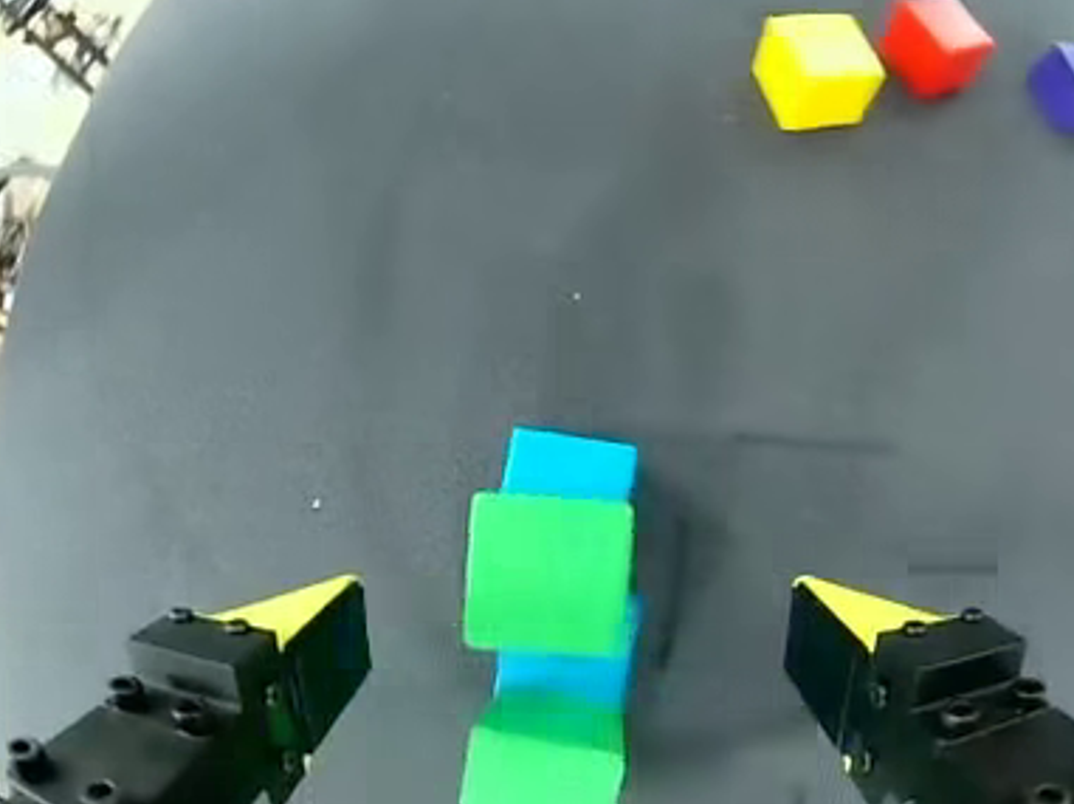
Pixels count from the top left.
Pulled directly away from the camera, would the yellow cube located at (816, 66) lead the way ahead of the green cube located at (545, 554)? yes
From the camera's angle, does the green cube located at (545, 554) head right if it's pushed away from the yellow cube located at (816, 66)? no
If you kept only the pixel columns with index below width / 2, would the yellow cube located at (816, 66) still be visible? no
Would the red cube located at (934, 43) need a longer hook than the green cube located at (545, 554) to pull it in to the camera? yes
